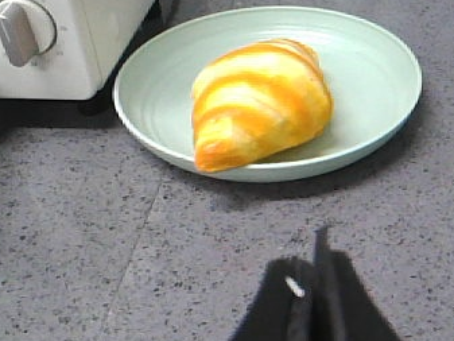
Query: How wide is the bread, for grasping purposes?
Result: around 78 millimeters
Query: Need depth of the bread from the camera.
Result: around 354 millimeters
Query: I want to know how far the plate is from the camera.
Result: around 457 millimeters
